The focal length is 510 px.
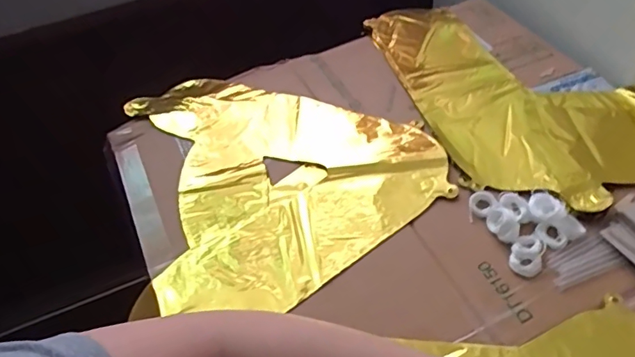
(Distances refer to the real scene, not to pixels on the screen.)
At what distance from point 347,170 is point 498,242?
0.560ft

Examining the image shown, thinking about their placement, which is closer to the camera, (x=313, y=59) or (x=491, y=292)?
(x=491, y=292)

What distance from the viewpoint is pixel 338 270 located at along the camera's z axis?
482mm

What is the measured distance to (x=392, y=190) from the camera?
534 mm

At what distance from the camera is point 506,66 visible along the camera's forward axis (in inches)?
26.30

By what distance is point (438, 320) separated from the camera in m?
0.44

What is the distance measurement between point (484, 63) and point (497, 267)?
314mm

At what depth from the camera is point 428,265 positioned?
474 mm

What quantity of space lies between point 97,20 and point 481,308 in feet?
2.80

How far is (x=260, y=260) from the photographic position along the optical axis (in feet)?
1.62

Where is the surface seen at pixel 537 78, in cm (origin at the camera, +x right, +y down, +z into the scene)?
(27.8, -12.7, 64.1)

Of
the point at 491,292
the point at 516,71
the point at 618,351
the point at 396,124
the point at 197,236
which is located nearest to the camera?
the point at 618,351

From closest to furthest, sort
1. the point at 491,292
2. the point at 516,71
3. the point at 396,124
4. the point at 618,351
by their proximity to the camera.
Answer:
the point at 618,351
the point at 491,292
the point at 396,124
the point at 516,71

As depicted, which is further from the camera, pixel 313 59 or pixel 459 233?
pixel 313 59

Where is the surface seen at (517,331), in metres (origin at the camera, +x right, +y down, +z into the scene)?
(0.169, 0.129, 0.427)

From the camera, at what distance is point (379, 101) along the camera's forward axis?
62.9cm

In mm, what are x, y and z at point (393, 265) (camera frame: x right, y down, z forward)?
(71, 82, 476)

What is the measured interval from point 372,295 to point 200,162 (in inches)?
10.12

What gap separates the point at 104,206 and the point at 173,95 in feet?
0.56

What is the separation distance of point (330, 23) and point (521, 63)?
0.54m

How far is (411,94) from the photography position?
639mm

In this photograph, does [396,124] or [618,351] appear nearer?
[618,351]

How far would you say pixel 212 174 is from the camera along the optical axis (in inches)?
22.58
